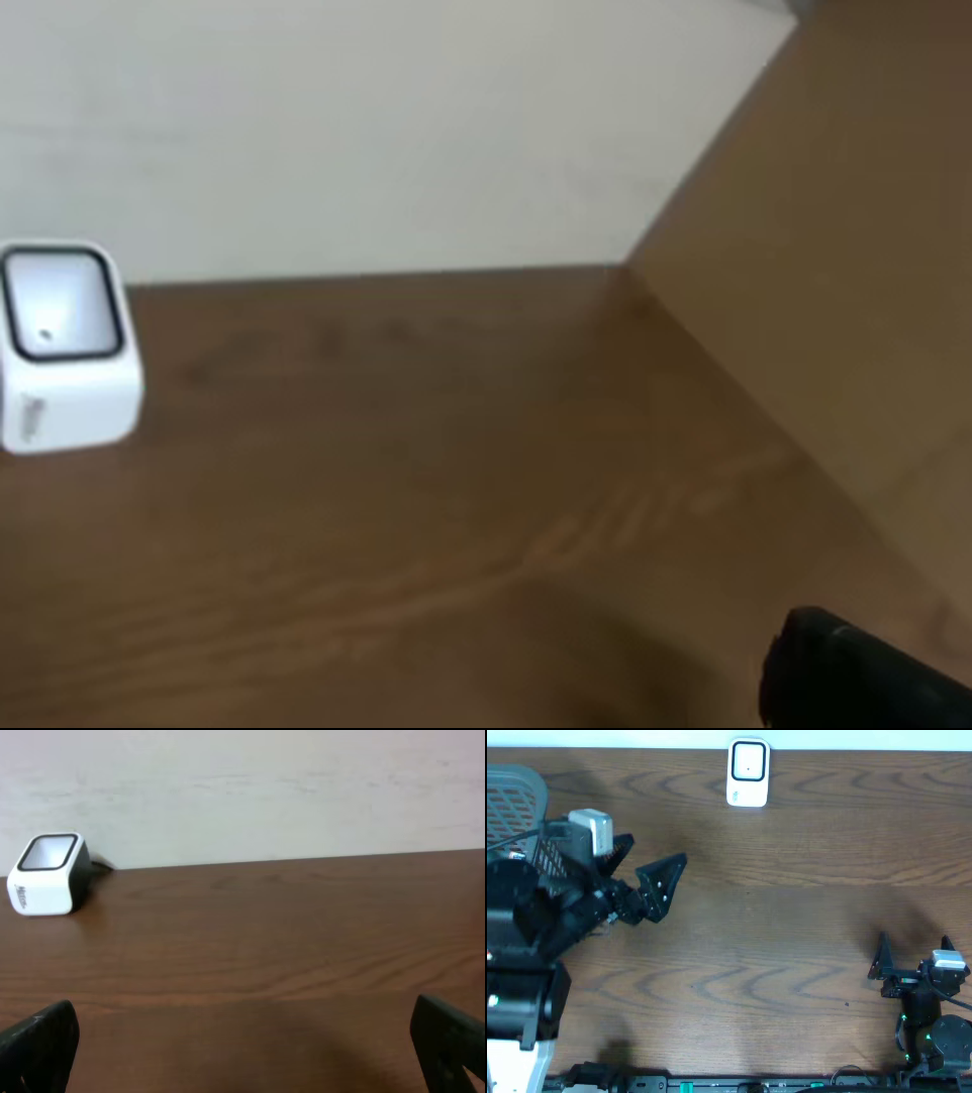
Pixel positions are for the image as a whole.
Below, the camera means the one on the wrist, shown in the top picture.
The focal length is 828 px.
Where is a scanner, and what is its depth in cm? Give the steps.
Location: (64, 340)
Edge pixels: (54, 242), (75, 448)
Size in the image = sqrt((75 - 54)^2 + (448 - 242)^2) = 207 px
Physical size: about 13.6 cm
Depth = focal length * physical size / size in the image = 828 * 13.6 / 207 = 54.4 cm
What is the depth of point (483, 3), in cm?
64.9
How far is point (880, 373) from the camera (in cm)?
89.1
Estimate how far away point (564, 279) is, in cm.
102.5
